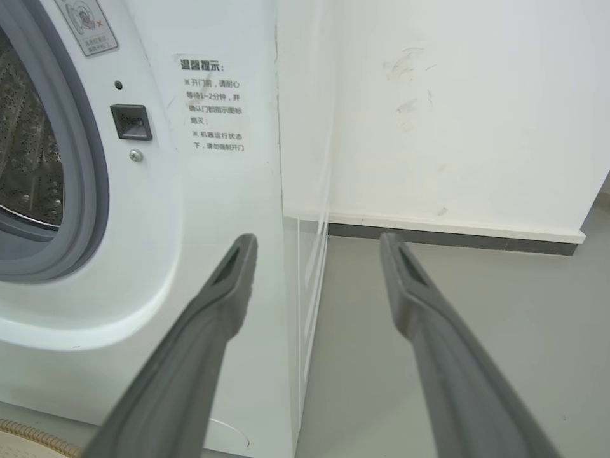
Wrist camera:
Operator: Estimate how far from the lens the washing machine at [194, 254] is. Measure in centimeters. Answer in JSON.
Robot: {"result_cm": 23}
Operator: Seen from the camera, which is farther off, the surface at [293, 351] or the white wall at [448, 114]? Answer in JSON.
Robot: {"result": "white wall at [448, 114]"}
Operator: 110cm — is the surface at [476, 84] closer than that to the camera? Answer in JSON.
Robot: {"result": true}
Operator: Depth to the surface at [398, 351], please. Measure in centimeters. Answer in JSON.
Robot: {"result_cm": 61}
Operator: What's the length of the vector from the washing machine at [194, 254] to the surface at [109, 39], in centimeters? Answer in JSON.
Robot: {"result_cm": 14}
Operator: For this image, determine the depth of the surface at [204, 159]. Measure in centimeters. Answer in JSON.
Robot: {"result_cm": 19}
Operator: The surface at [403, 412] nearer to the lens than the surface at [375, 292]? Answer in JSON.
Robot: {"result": true}
